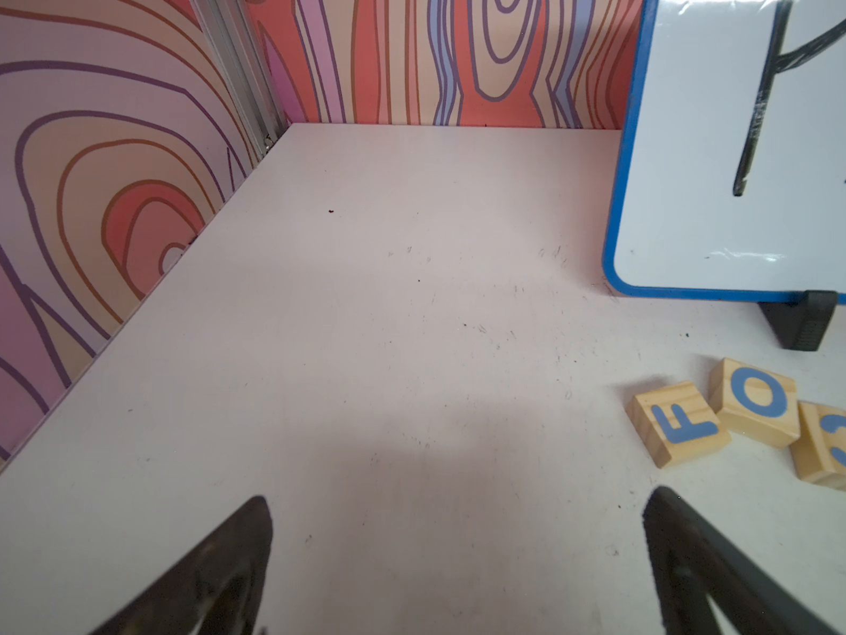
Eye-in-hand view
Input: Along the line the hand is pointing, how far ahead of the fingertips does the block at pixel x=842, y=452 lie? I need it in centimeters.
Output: 4.7 cm.
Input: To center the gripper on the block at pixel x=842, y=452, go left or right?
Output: Right.
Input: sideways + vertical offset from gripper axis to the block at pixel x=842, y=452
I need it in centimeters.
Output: Right: 16.8 cm and down: 2.8 cm.
